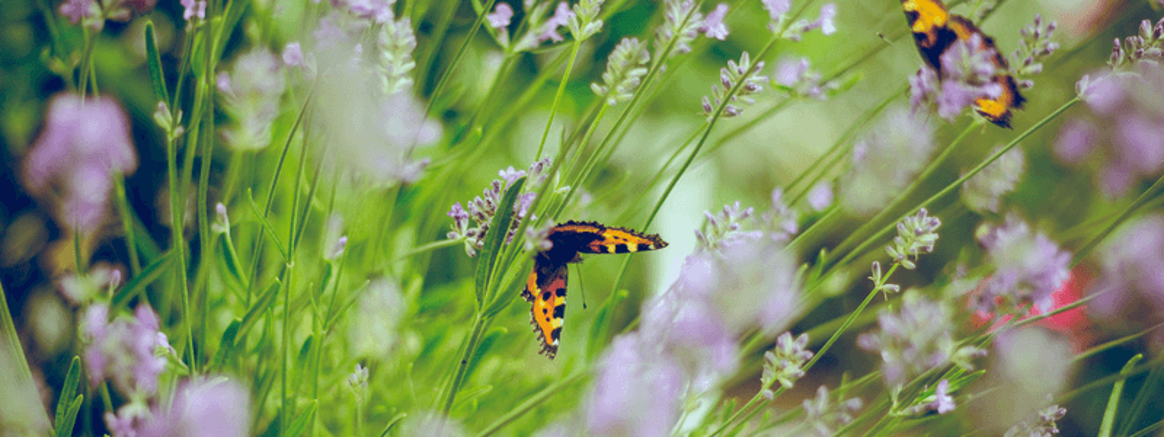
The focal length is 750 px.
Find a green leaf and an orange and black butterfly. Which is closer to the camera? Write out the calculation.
Green leaf: at (496, 239), depth ≈ 16.0 cm
Orange and black butterfly: at (556, 270), depth ≈ 18.6 cm
Compare the depths: 16.0 < 18.6
Closer: green leaf
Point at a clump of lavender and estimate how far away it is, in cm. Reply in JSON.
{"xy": [80, 158], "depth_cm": 16.4}
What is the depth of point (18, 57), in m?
0.25
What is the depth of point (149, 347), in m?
0.17
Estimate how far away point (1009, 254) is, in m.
0.17
